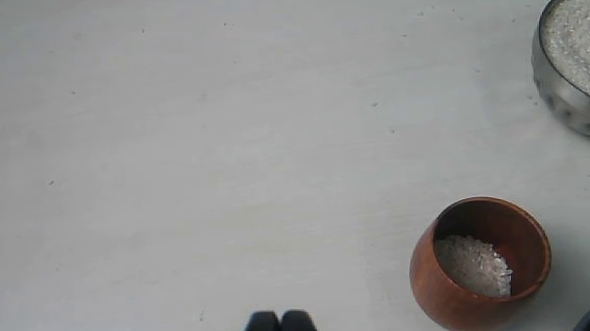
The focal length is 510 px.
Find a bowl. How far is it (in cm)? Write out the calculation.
Position in the image: (493, 221)
Endpoints: (429, 317), (525, 212)
Size in the image = √((525 − 429)² + (317 − 212)²) = 142 px
Physical size ≈ 8.8 cm
Depth = focal length × physical size / size in the image = 510 × 8.8 / 142 = 31.6 cm
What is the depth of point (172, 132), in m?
0.46
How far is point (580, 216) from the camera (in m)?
0.39
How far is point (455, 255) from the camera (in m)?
0.35
